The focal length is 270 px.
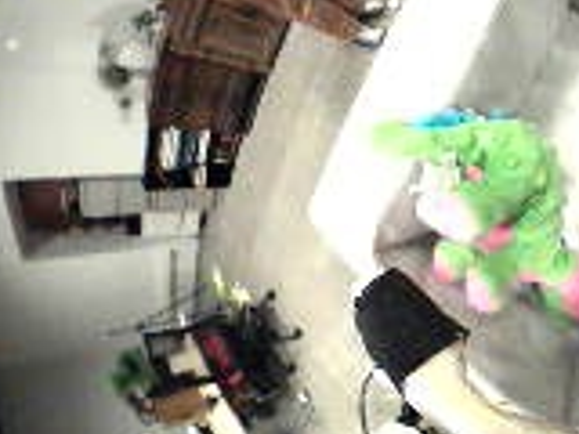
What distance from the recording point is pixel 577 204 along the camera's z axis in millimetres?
178

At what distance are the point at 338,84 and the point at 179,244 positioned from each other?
2718mm

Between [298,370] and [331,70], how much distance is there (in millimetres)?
2247

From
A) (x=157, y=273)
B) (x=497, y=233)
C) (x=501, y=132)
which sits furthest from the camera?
(x=157, y=273)

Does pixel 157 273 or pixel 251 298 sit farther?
pixel 157 273

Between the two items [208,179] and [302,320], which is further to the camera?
[208,179]

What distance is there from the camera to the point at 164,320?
3629 millimetres

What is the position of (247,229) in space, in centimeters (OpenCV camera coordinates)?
(-37.5, 11.5, 252.0)

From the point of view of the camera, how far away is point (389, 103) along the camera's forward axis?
354 mm

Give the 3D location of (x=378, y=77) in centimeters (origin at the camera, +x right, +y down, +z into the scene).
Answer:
(12.5, -21.0, 36.4)

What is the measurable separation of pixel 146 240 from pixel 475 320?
340.6 cm

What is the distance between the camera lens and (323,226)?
504 millimetres

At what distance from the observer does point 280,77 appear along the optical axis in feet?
6.38

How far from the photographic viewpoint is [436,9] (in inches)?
10.50

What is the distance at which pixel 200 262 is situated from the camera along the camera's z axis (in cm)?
373.9

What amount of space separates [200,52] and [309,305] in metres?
1.88

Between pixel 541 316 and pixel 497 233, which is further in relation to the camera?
pixel 541 316

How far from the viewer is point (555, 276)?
0.18 meters

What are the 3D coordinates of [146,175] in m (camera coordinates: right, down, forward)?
(-1.266, -0.332, 2.347)

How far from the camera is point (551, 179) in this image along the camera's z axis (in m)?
0.15

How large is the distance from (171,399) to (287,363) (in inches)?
51.79

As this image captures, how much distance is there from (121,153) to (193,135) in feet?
2.23

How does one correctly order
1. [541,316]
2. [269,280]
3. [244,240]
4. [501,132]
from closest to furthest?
[501,132] < [541,316] < [269,280] < [244,240]
